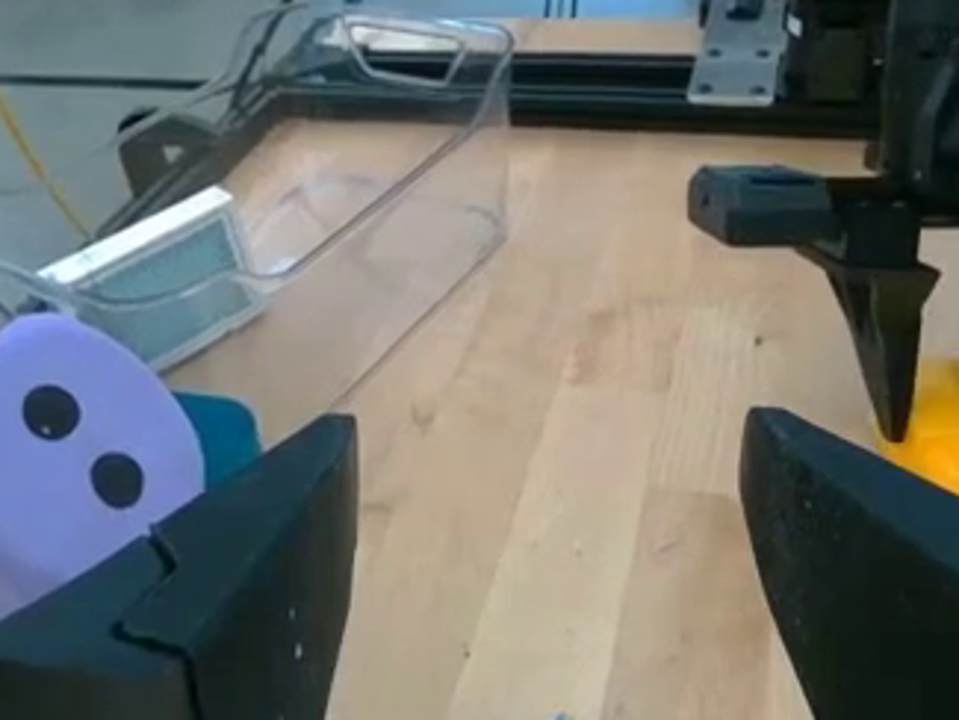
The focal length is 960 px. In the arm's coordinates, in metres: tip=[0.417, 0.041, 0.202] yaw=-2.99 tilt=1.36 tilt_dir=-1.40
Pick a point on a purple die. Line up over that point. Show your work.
Purple die: at (39, 461)
Where the gripper would land: below the image
Gap right in the image ≈ -0.131 m
Gap up in the image ≈ 0.105 m
Image right, in the arm's axes = (cos(yaw), sin(yaw)) = (cos(-2.99), sin(-2.99)) = (-0.989, -0.151)
Image up, in the arm's axes = (-sin(yaw), cos(yaw)) = (0.151, -0.989)
Move = gap right × image right + gap up × image up = -0.131 × (-0.989, -0.151) + 0.105 × (0.151, -0.989) = (0.145, -0.084) m
Target = tip + move = (0.417, 0.041) + (0.145, -0.084) = (0.562, -0.043) m
Length of the move = √(0.145² + (-0.084)²) = 0.168 m
Lined up already (within 0.02 m)? 0.168 ≥ 0.02, so no
